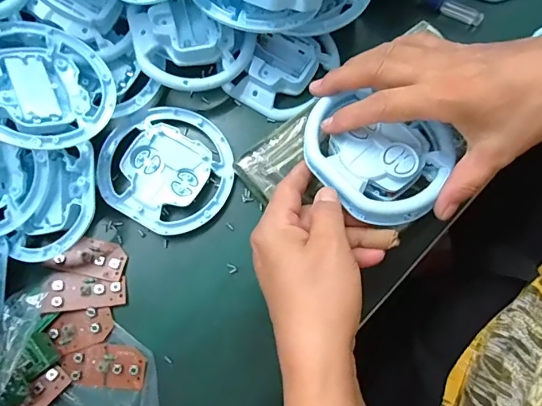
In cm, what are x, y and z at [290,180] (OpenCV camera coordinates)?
(1.3, -1.5, 29.6)

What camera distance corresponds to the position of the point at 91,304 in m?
0.32

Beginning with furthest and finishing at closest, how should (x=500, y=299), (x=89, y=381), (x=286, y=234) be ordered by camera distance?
(x=500, y=299), (x=89, y=381), (x=286, y=234)

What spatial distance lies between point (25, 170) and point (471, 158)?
0.32m

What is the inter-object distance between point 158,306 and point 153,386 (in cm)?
5.7

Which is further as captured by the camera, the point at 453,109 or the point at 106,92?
the point at 106,92

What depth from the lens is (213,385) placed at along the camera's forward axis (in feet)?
1.05

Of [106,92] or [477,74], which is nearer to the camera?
[477,74]

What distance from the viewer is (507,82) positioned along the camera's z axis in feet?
0.83

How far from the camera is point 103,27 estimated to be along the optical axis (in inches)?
13.40

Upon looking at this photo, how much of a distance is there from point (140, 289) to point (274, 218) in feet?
0.45

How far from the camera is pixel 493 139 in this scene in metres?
0.27

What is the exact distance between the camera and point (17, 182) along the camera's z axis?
32.1 cm

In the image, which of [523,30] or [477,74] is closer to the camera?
[477,74]

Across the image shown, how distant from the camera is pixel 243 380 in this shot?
321 millimetres

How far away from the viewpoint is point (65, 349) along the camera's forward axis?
31.6cm

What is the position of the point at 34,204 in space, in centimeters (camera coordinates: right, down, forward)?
(-17.8, 0.1, 32.2)

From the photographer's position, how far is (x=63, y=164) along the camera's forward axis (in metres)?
0.33

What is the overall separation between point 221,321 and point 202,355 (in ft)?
0.09

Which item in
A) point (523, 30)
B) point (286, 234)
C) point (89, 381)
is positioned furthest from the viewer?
point (523, 30)

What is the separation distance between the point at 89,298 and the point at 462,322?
0.31 metres

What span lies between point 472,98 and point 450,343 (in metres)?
0.21

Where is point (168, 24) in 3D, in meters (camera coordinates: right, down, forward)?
(-0.079, -0.138, 0.333)
